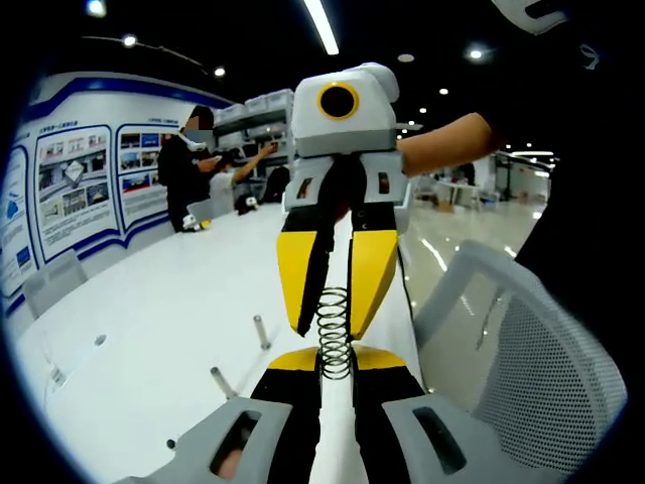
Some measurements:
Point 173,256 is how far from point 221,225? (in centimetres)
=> 49.4 centimetres
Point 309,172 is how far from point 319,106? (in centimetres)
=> 4.8 centimetres
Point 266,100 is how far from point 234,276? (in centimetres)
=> 236.3 centimetres
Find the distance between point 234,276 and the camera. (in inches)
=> 20.4 inches
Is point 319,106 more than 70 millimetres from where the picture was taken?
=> Yes
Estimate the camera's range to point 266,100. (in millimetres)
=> 1988 millimetres
